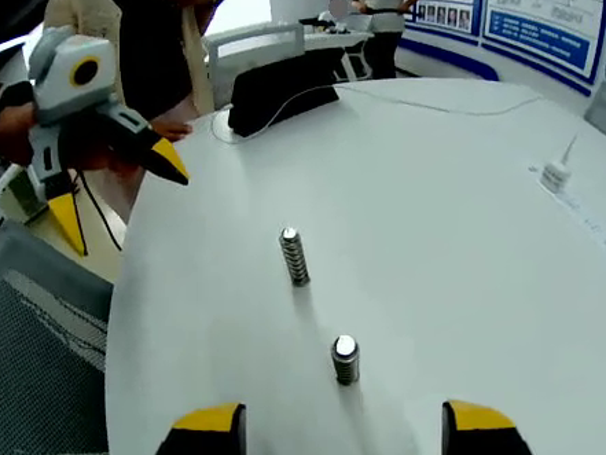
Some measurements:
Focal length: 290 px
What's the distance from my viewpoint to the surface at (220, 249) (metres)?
0.295 m.
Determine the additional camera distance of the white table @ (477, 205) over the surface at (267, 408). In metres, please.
0.118 m more distance.
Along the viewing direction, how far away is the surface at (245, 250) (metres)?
Depth: 0.288 m.
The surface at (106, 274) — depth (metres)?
Around 1.462 m.
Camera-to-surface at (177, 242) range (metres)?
Its depth is about 0.316 m.
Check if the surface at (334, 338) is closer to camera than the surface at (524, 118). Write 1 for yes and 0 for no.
1
